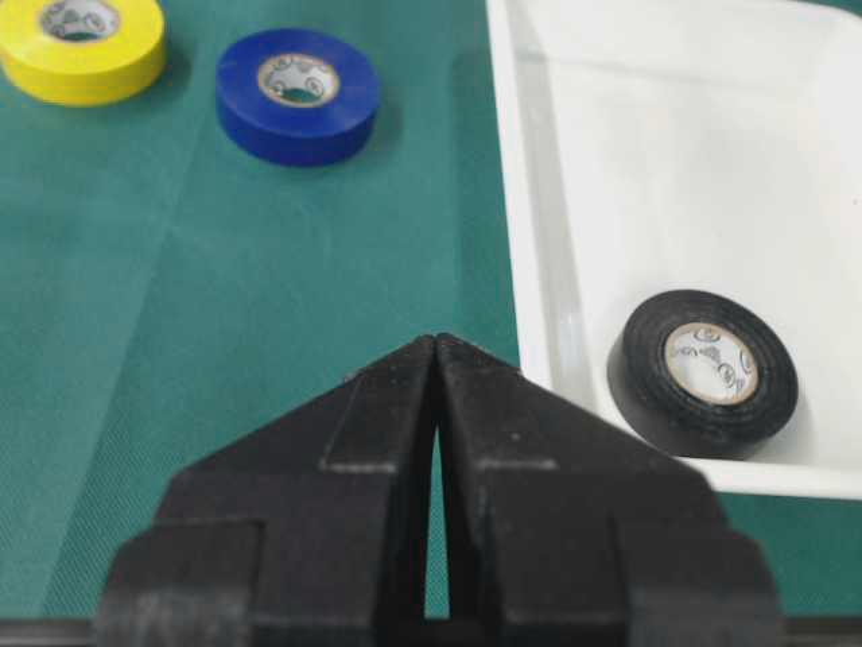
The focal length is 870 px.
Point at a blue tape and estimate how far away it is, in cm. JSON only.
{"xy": [294, 113], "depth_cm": 37.0}
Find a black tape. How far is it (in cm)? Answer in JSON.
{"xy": [687, 425], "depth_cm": 29.7}
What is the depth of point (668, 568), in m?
0.065
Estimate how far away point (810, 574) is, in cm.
30.1
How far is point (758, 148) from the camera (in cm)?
44.4
